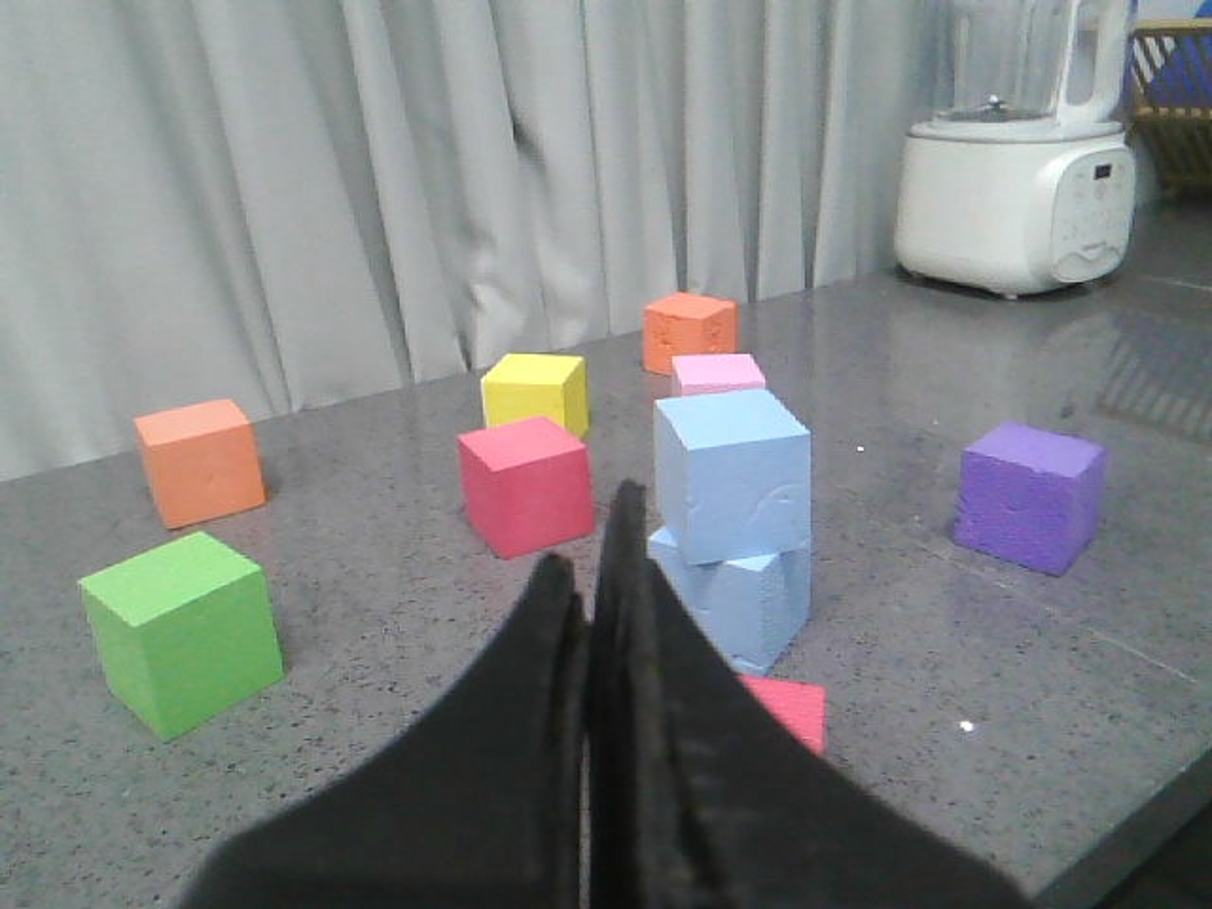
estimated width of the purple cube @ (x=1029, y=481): 82 millimetres
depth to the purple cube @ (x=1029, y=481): 508 millimetres
